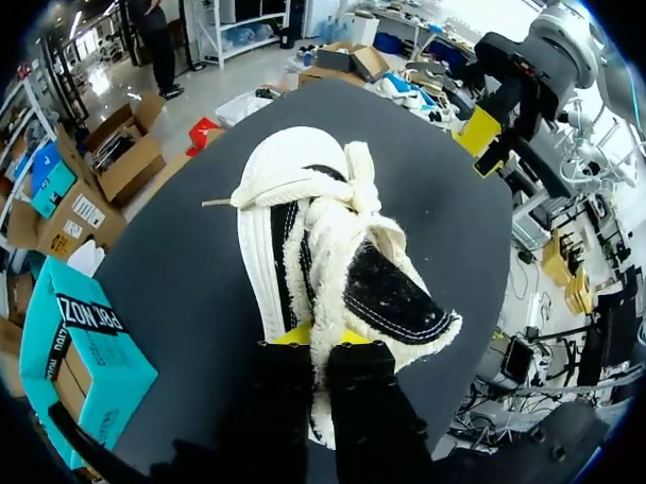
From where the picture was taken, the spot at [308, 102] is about 0.50 m away.
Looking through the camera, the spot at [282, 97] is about 0.50 m away.
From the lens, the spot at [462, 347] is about 0.30 m away.
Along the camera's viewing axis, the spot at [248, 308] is 0.29 m out.
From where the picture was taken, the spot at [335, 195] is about 0.12 m away.
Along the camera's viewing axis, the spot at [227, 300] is 0.29 m out.
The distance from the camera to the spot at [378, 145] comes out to 0.45 m.
